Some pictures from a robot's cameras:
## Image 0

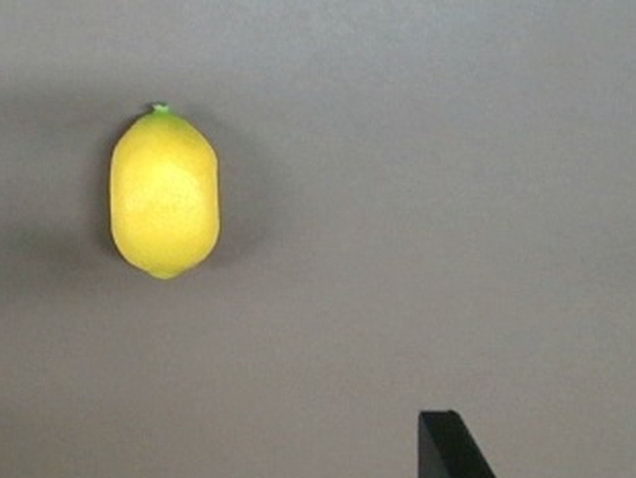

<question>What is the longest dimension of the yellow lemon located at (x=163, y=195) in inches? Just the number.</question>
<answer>3.7</answer>
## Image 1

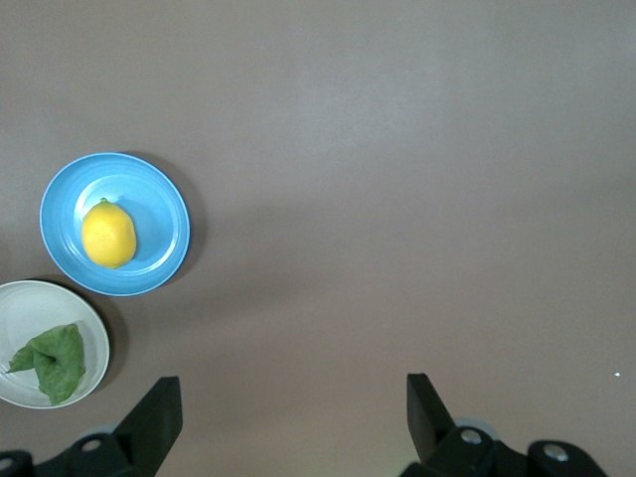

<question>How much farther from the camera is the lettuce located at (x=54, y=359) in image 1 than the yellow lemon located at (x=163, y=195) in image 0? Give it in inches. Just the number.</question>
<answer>5.8</answer>
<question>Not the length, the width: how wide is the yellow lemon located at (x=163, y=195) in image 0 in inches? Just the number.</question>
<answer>2.3</answer>
